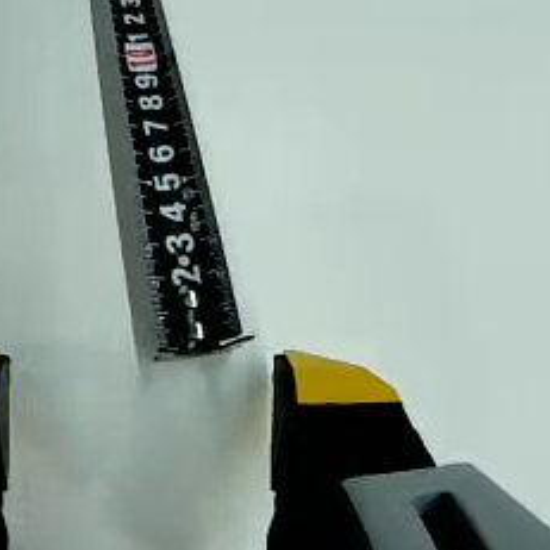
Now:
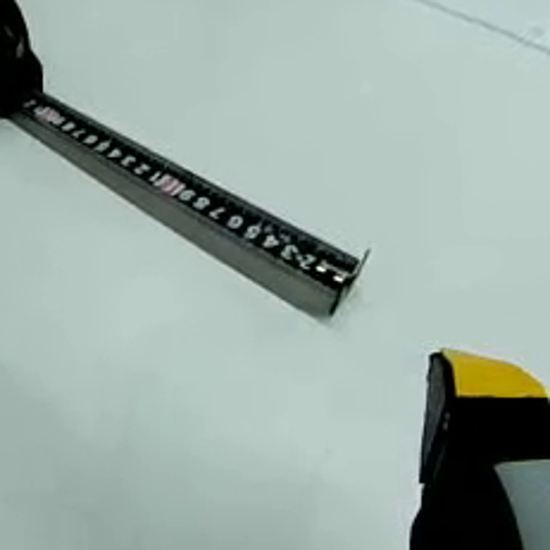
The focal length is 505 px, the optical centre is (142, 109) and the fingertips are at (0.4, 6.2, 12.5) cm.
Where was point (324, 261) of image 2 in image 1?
[202, 295]
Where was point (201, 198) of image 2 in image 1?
[156, 96]
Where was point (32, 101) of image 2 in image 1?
out of view
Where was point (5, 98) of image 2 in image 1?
out of view
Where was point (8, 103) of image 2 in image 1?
out of view
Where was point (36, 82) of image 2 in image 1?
out of view
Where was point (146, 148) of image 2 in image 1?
[159, 0]
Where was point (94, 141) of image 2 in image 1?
out of view
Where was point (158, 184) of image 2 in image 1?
[130, 48]
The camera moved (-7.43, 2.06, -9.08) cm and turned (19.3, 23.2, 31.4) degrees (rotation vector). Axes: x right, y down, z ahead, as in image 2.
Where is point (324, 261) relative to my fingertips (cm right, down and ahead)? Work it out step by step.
Match in image 1: (202, 295)
Lens distortion: significant, but it mostly cancels in the depth
Without the rotation = (202, 295) rotated by (-19.3, -23.2, -31.4) degrees = (154, 499)
Parallax in y = 499 - 261 = 238 px
Pixels from centre = 499 - 109 = 390 px
Depth = (focal length × move down - pixels from centre × move ahead) / parallax = (505 × 2.06 - 390 × (-9.08)) / 238 = (1040.3 - (-3541.2)) / 238 = 4581.5 / 238 = 19.2 cm
Right of the camera ≈ 7.5 cm
Down from the camera ≈ 6.2 cm
From the fingertips = (right, down, depth) - fingertips = (7.5, 6.2, 19.2) - (0.4, 6.2, 12.5) = (7.1, 0.0, 6.7) cm
Between the fingers? no
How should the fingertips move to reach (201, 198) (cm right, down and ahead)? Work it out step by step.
Match in image 1: (156, 96)
Lens distortion: small
Without the rotation = (156, 96) rotated by (-19.3, -23.2, -31.4) degrees = (-13, 325)
Parallax in x = -13 - 201 = -214 px
Pixels from centre = -13 - 142 = -155 px
Depth = (focal length × move right - pixels from centre × move ahead) / parallax = (505 × (-7.43) - (-155) × (-9.08)) / (-214) = (-3752.15 - 1407.4) / (-214) = -5159.55 / (-214) = 24.1 cm
Right of the camera = (x - centre x) × depth / focal length = (201 - 142) × 24.1 / 505 = 2.8 cm
Down from the camera = (y - centre y) × depth / focal length = (198 - 109) × 24.1 / 505 = 4.2 cm
From the fingertips = (right, down, depth) - fingertips = (2.8, 4.2, 24.1) - (0.4, 6.2, 12.5) = (2.4, -2.0, 11.6) cm
Between the fingers? no
